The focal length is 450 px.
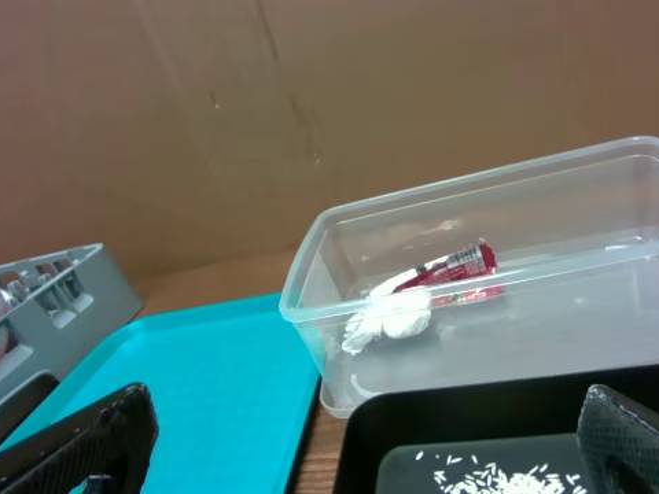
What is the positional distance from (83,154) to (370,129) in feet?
1.368

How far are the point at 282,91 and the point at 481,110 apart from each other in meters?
0.251

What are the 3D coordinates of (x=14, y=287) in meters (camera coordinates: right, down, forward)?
(-0.449, 0.058, 0.672)

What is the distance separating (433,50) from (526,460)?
0.444m

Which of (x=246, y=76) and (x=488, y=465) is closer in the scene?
(x=488, y=465)

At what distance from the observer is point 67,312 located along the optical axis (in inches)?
21.70

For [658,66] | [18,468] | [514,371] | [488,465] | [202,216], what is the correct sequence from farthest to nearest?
[202,216], [658,66], [514,371], [488,465], [18,468]

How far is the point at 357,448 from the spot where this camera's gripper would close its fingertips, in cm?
20.4

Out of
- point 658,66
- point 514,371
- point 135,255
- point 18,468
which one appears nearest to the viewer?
point 18,468

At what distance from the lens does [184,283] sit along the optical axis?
68.3 centimetres

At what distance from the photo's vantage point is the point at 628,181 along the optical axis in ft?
1.264

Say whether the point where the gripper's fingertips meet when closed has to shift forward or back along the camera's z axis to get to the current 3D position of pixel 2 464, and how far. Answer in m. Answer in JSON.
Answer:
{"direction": "back", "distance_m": 0.030}

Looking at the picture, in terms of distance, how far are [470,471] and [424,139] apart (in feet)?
1.345

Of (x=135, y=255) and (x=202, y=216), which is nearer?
(x=202, y=216)

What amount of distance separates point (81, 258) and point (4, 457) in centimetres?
64.8

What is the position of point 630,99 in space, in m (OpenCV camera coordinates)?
(0.361, -0.177, 0.501)

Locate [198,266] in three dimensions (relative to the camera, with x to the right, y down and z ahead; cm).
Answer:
(-20.6, 3.2, 72.6)

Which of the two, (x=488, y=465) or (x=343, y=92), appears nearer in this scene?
(x=488, y=465)

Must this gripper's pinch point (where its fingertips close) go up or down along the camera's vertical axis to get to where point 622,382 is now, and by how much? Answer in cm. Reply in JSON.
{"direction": "down", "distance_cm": 4.4}

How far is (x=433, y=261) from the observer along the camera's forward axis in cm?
40.7

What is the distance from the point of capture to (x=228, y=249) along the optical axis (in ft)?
2.301

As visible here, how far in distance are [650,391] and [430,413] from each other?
0.425 ft

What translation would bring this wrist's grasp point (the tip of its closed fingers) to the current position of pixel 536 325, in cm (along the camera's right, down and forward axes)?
(12.5, 1.6, 18.0)

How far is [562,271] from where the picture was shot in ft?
0.811

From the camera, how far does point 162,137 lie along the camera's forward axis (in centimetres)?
63.2

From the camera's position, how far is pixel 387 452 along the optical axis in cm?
29.7

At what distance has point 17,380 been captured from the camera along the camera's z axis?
1.568 ft
